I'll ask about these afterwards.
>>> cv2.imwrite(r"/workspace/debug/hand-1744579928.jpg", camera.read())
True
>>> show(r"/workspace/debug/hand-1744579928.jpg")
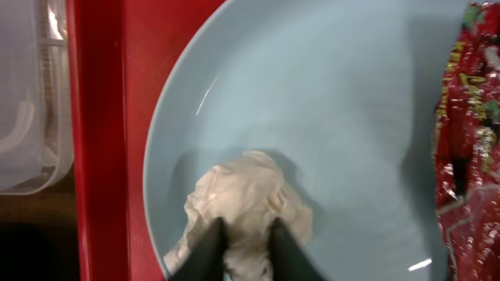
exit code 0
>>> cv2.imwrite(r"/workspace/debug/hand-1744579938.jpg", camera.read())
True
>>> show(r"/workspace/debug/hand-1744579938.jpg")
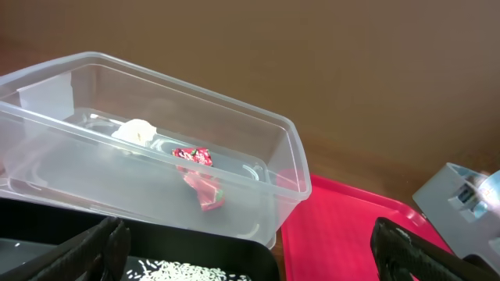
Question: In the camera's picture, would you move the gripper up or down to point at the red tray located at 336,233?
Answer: down

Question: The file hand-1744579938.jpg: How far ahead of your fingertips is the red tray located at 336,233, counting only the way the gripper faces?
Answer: 201 mm

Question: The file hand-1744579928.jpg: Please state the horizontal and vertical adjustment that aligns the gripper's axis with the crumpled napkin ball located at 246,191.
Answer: left 1 mm, then up 16 mm

